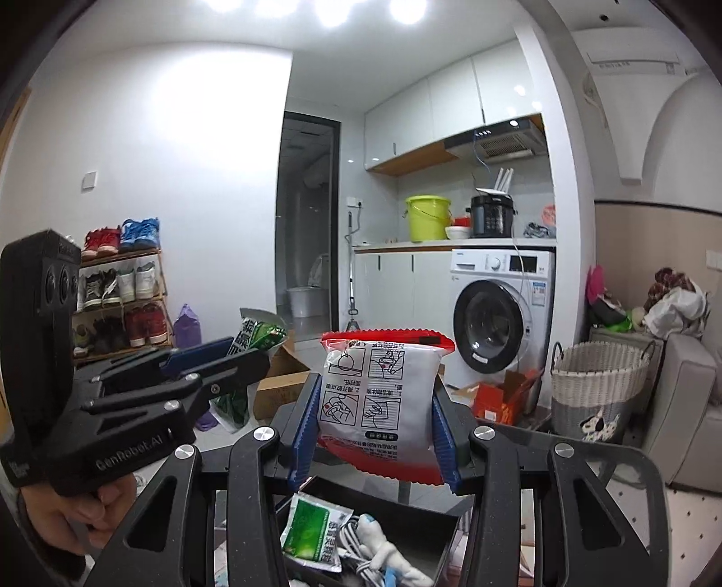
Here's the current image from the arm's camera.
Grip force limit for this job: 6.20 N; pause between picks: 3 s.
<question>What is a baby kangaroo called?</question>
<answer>A joey</answer>
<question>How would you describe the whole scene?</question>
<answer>It is a bright room with white walls, a shoe rack on the left, and a kitchen counter with a washing machine beneath it at the back. In front, one gripper holds a red and white packet while another, at the left, holds a green one. A woven basket and a grey sofa sit on the right.</answer>
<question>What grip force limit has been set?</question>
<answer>The grip force limit is 6.20 N.</answer>
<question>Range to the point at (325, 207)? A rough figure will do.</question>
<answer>235 centimeters</answer>
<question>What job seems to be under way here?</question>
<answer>Packets seem to be being moved into or out of an open dark box.</answer>
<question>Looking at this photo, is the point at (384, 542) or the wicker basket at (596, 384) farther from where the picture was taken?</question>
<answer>The wicker basket</answer>
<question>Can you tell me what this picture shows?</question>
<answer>A black gripper holds a red and white packet above an open box in a small home with a kitchen area and a washing machine.</answer>
